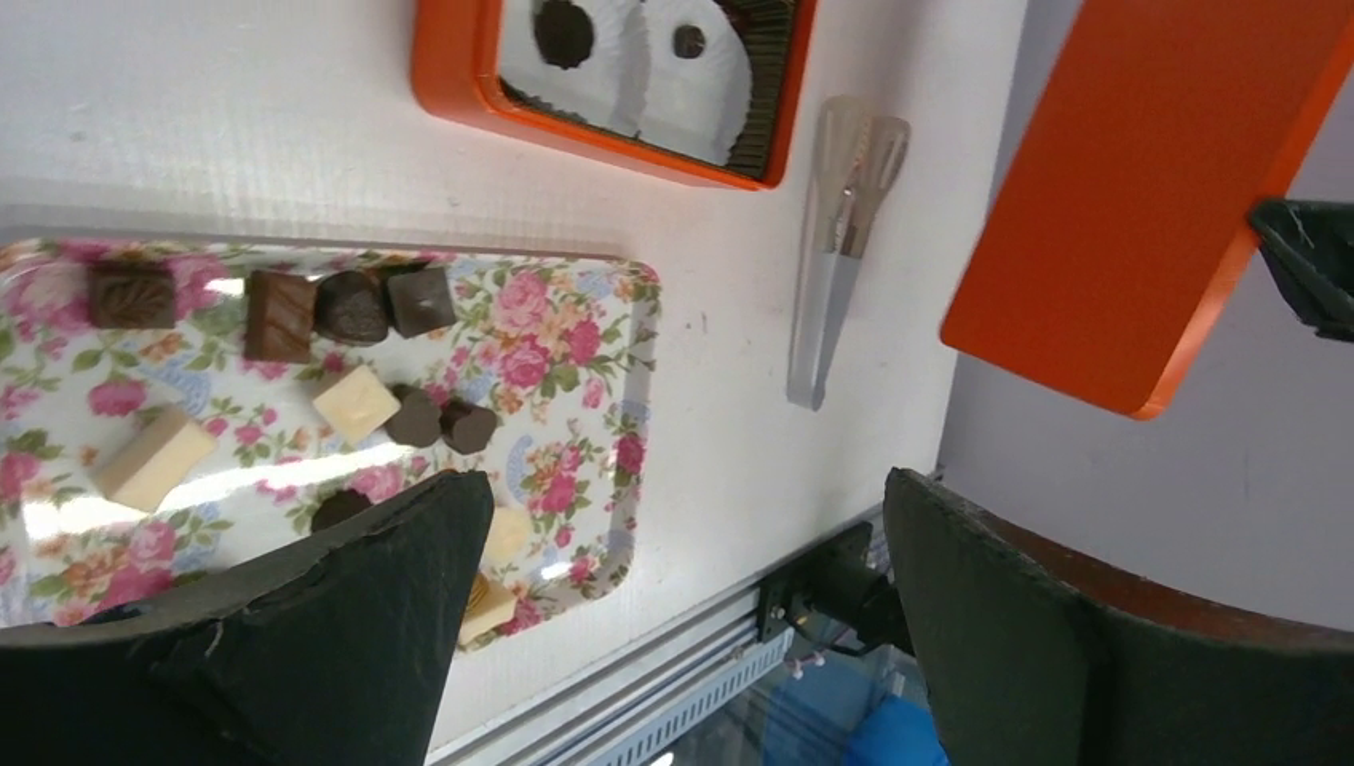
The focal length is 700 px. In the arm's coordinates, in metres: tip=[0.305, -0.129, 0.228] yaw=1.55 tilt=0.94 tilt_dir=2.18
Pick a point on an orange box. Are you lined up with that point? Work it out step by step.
Orange box: pixel (459, 88)
Spot straight below the gripper: (315, 312)
Gap right in the picture ≈ 0.060 m
Gap up in the picture ≈ 0.082 m
Picture right, in the arm's axes = (cos(yaw), sin(yaw)) = (cos(1.55), sin(1.55)) = (0.021, 1.000)
Picture up, in the arm's axes = (-sin(yaw), cos(yaw)) = (-1.000, 0.021)
Move = gap right * picture right + gap up * picture up = 0.060 * (0.021, 1.000) + 0.082 * (-1.000, 0.021) = (-0.081, 0.062) m
Goal = tip + move = (0.305, -0.129) + (-0.081, 0.062) = (0.224, -0.067) m
Distance to move = sqrt((-0.081)^2 + 0.062^2) = 0.102 m
Lined up (within 0.02 m)? 0.102 >= 0.02, so no
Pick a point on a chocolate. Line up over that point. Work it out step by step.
Chocolate: pixel (128, 286)
Spot straight below the gripper: (315, 312)
Gap right in the picture ≈ -0.056 m
Gap up in the picture ≈ 0.021 m
Picture right, in the arm's axes = (cos(yaw), sin(yaw)) = (cos(1.55), sin(1.55)) = (0.021, 1.000)
Picture up, in the arm's axes = (-sin(yaw), cos(yaw)) = (-1.000, 0.021)
Move = gap right * picture right + gap up * picture up = -0.056 * (0.021, 1.000) + 0.021 * (-1.000, 0.021) = (-0.022, -0.056) m
Goal = tip + move = (0.305, -0.129) + (-0.022, -0.056) = (0.283, -0.185) m
Distance to move = sqrt((-0.022)^2 + (-0.056)^2) = 0.060 m
Lined up already (within 0.02 m)? 0.060 >= 0.02, so no
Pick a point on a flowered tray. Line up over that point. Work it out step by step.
Flowered tray: pixel (543, 355)
Spot straight below the gripper: (315, 312)
Gap right in the picture ≈ 0.115 m
Gap up in the picture ≈ -0.050 m
Picture right, in the arm's axes = (cos(yaw), sin(yaw)) = (cos(1.55), sin(1.55)) = (0.021, 1.000)
Picture up, in the arm's axes = (-sin(yaw), cos(yaw)) = (-1.000, 0.021)
Move = gap right * picture right + gap up * picture up = 0.115 * (0.021, 1.000) + (-0.050) * (-1.000, 0.021) = (0.052, 0.114) m
Goal = tip + move = (0.305, -0.129) + (0.052, 0.114) = (0.357, -0.015) m
Distance to move = sqrt(0.052^2 + 0.114^2) = 0.125 m
Lined up already (within 0.02 m)? 0.125 >= 0.02, so no
